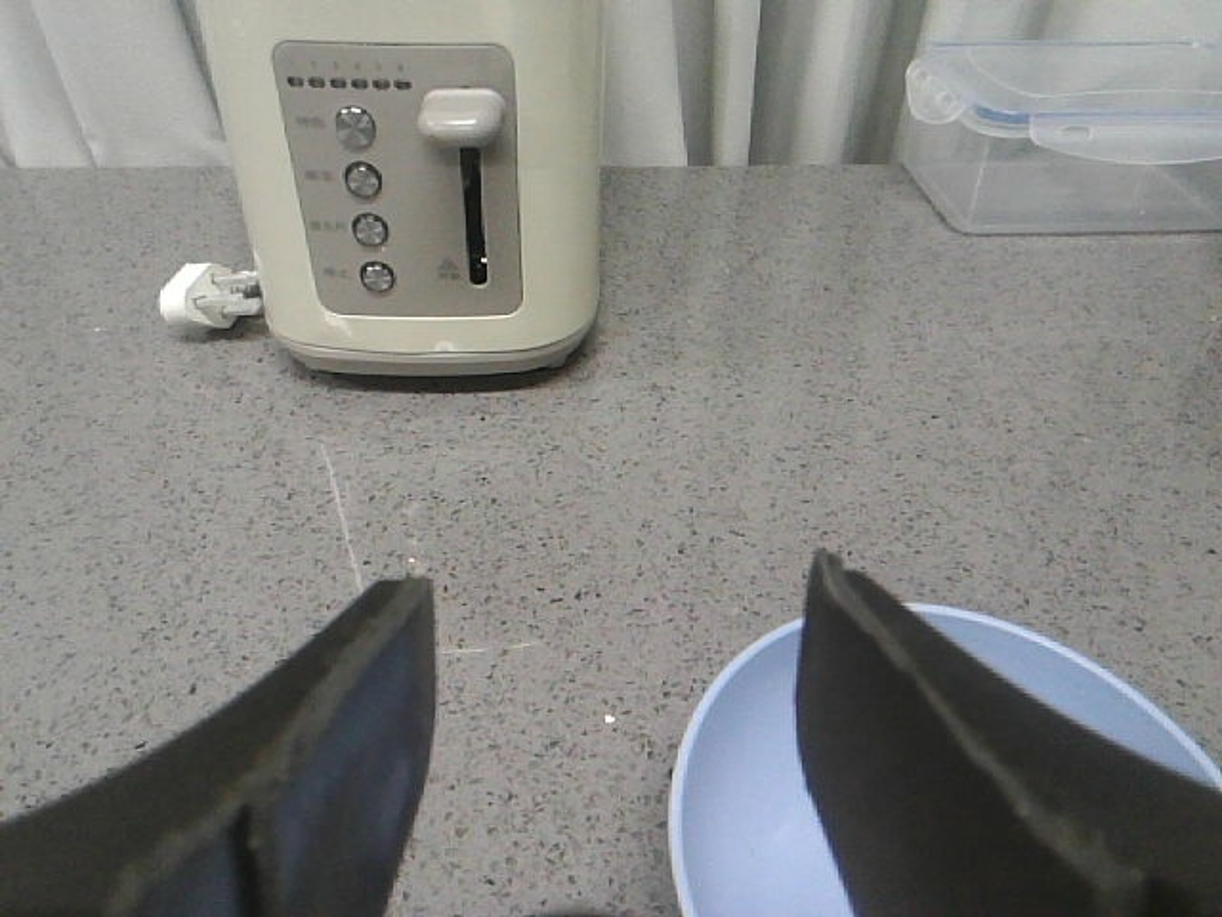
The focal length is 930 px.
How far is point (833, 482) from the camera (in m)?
0.383
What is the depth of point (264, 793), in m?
0.071
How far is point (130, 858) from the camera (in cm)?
6.2
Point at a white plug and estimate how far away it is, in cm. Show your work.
Pixel: (205, 297)
Edges: (210, 264), (210, 329)
Apparent span = 329 - 264 = 65 px
True span ≈ 3.1 cm
Distance from the camera = focal length · true span / apparent span = 930 · 3.1 / 65 = 44.4 cm
